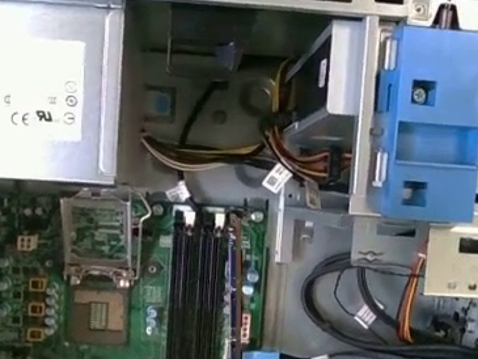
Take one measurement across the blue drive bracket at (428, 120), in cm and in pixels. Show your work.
Real size ~ 8.1 cm
Edge pixels: (419, 220), (438, 29)
Size in the image = sqrt((438 - 419)**2 + (220 - 29)**2) = 192 px
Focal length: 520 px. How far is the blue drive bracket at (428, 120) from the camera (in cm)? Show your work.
Distance from the camera = focal length * real size / size in the image = 520 * 8.1 / 192 = 21.9 cm
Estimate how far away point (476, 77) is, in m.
0.219
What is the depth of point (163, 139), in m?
0.376
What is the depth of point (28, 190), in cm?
37.2
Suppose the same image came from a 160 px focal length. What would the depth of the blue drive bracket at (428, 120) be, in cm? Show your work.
Distance from the camera = focal length * real size / size in the image = 160 * 8.1 / 192 = 6.8 cm
